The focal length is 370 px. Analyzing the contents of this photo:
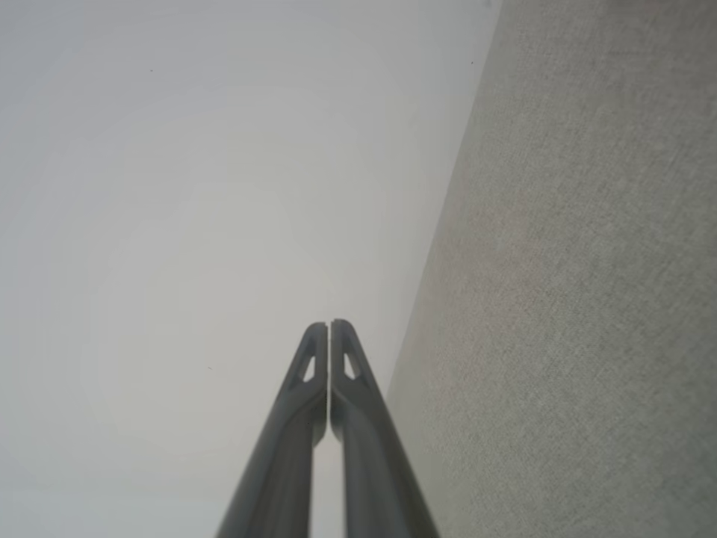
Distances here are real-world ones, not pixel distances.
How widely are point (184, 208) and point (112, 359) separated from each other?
1.020 ft

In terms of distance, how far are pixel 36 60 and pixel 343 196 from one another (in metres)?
0.43

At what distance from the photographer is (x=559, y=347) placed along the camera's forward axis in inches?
7.88

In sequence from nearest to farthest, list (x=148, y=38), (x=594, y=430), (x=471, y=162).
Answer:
(x=594, y=430) → (x=471, y=162) → (x=148, y=38)

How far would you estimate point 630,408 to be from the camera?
0.16 metres

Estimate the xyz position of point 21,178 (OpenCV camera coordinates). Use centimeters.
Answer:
(-46.4, -12.5, 45.5)

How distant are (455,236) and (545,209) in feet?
0.41

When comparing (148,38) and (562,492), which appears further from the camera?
(148,38)

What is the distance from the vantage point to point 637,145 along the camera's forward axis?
0.17 meters

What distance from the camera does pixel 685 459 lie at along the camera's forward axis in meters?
0.14

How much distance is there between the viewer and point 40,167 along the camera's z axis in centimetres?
45.3

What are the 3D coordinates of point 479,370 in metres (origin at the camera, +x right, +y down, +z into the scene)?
(0.086, 0.073, 0.273)

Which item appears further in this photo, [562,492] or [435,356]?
[435,356]

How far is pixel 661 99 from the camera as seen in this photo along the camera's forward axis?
157 millimetres

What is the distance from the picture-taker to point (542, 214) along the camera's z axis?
0.739 feet

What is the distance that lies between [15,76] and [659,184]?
629 millimetres

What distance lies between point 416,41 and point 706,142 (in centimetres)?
44.1

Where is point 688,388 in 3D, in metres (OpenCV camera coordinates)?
(0.118, 0.043, 0.139)

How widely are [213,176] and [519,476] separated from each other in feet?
1.58

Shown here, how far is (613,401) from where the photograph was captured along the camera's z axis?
16.7cm

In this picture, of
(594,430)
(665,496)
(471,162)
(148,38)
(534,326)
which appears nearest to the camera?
(665,496)

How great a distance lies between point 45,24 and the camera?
0.39m
